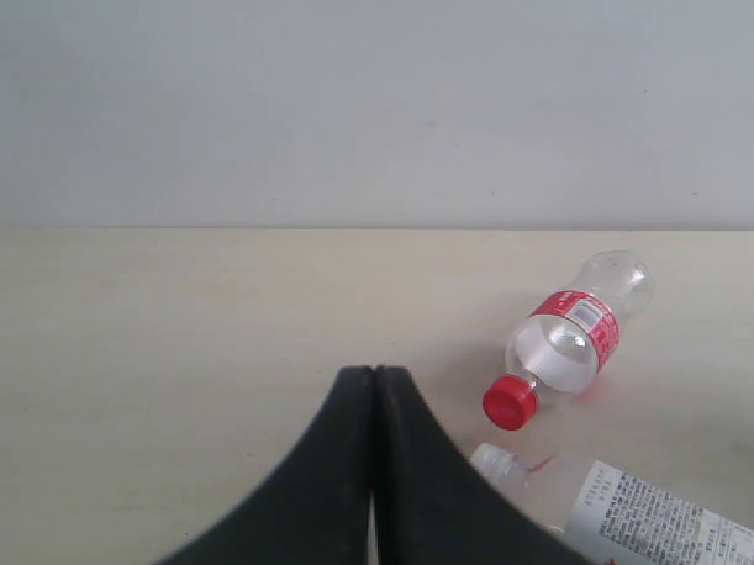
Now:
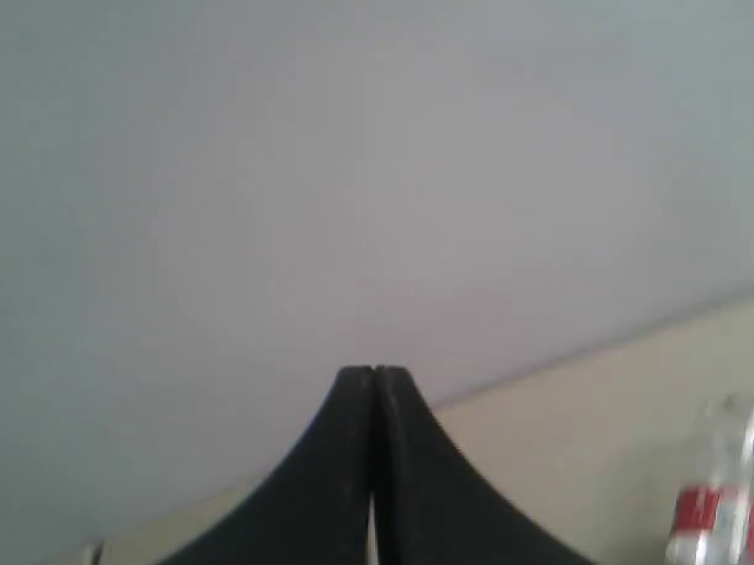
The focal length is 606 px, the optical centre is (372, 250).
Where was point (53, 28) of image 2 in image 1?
out of view
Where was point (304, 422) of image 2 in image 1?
[230, 164]
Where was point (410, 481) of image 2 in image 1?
on the gripper
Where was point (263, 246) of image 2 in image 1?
out of view
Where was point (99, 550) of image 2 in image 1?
out of view
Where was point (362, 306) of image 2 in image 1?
[327, 54]
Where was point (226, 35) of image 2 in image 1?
out of view
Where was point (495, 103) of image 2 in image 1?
out of view
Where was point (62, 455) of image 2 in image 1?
out of view
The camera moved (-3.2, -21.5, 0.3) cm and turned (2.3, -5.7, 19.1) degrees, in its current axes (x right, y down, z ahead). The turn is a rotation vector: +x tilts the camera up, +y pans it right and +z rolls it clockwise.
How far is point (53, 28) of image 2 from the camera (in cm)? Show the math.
In image 1: out of view, so can't triangulate
Depth by eye ≈ 46.2 cm
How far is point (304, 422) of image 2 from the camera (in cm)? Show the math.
In image 1: (230, 164)
Lens distortion: small
With the camera's turn undone = (230, 164) rotated by (-2.3, 5.7, -19.1) degrees = (276, 230)
Shift in y = 230 - 422 = -192 px
Pixels from centre = 230 - 250 = -20 px
Depth = (focal length * move down - pixels from centre * move ahead) / shift = (606 * (-21.5) - (-20) * 0.3) / (-192) = (-13029 - (-6)) / (-192) = -13023 / (-192) = 67.8 cm
